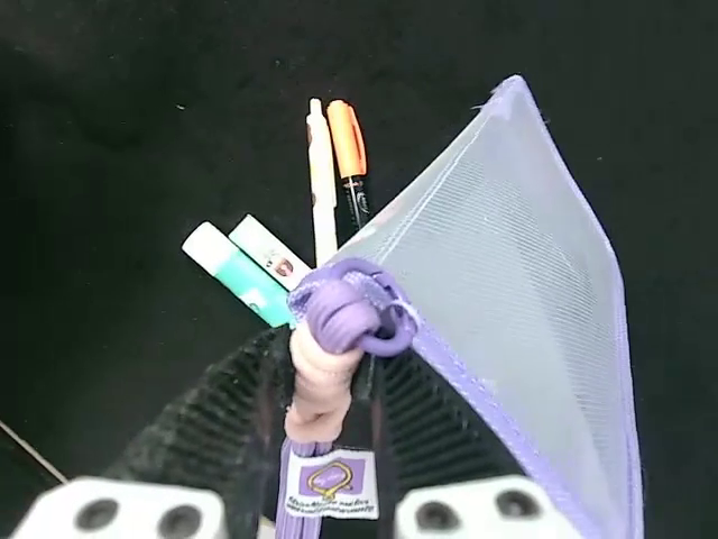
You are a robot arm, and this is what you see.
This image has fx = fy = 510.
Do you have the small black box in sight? no
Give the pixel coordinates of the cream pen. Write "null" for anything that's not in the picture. x=322, y=179
